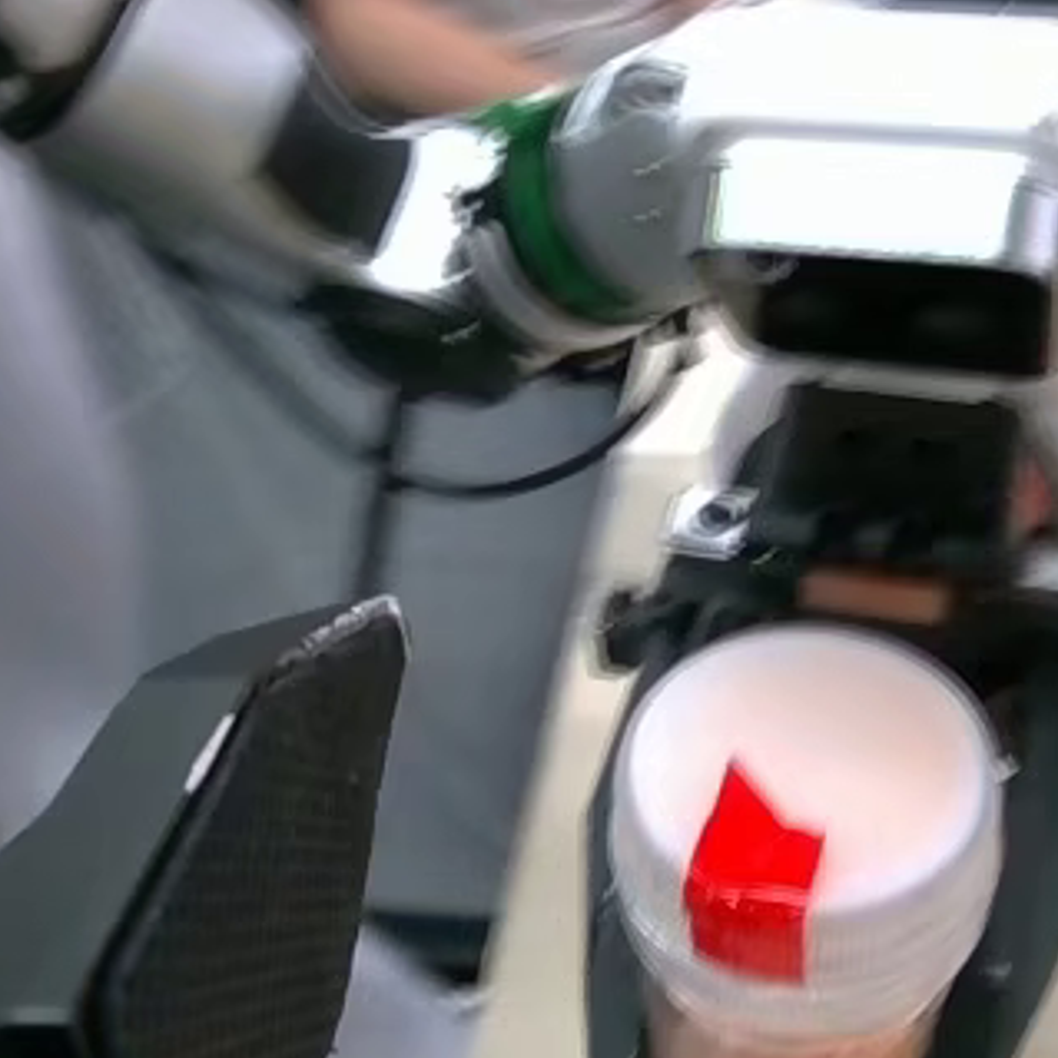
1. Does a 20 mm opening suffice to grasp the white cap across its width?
No
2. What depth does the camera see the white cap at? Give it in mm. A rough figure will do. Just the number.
128
